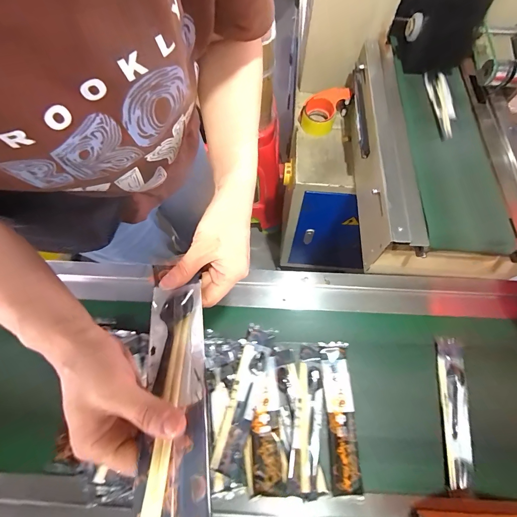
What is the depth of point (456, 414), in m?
0.52
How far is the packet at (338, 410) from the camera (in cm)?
51.7
